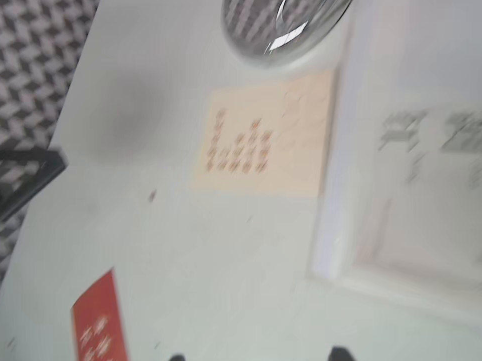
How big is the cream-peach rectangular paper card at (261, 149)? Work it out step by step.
Physical size ≈ 9.6 cm
Endpoints: (258, 192), (267, 84)
Apparent size = √((267 − 258)² + (192 − 84)²) = 108 px
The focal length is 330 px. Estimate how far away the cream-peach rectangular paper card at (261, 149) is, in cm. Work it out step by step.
Depth = focal length × physical size ÷ apparent size = 330 × 9.6 ÷ 108 = 29.3 cm
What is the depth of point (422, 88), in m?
0.230
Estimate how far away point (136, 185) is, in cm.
39.6
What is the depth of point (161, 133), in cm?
39.3
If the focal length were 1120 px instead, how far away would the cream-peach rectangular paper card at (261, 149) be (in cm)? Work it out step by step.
Depth = focal length × physical size ÷ apparent size = 1120 × 9.6 ÷ 108 = 99.6 cm
